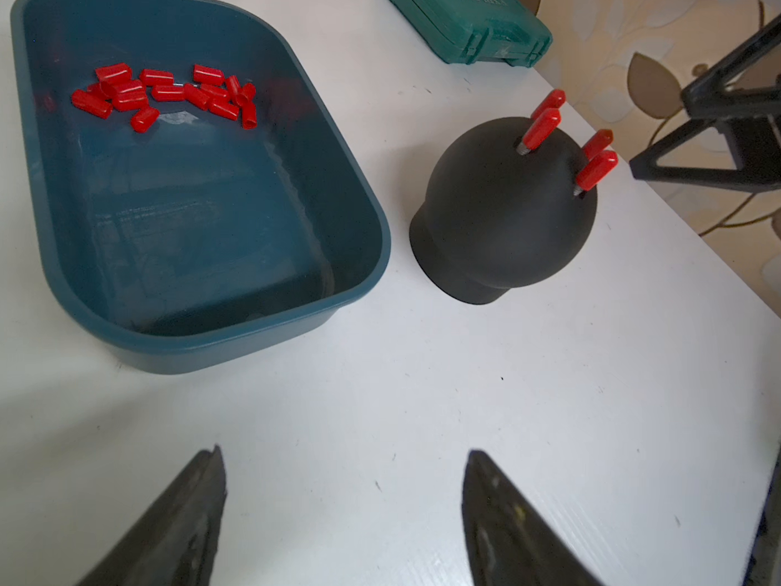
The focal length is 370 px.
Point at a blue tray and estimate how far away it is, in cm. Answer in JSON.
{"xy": [213, 233], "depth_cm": 25.0}
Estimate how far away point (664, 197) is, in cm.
61.2
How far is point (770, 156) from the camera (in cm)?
25.5
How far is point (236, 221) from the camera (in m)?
0.262
